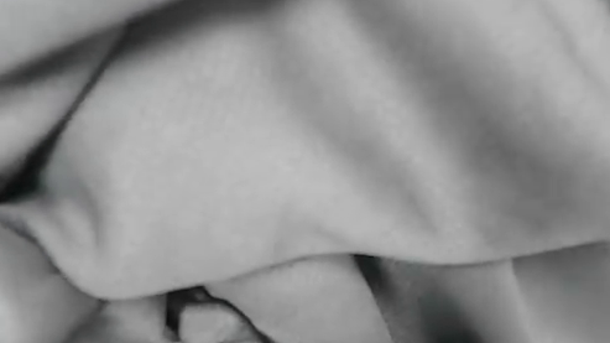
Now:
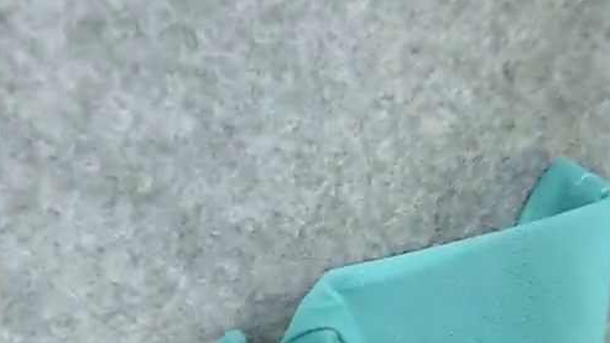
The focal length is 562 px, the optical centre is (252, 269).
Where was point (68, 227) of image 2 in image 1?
out of view
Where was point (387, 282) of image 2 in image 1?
out of view
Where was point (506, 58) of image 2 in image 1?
out of view
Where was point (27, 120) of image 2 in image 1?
out of view
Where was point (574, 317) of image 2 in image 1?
out of view
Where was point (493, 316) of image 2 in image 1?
out of view
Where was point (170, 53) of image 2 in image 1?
out of view
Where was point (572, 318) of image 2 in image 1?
out of view
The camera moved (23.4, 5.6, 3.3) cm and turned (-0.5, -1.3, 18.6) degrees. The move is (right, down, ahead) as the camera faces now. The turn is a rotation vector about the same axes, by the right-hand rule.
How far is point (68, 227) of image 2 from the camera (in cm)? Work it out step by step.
Same point in image 1: out of view, so can't triangulate
Depth ≈ 12.3 cm
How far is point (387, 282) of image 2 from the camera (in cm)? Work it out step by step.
Same point in image 1: out of view, so can't triangulate
Depth ≈ 12.9 cm
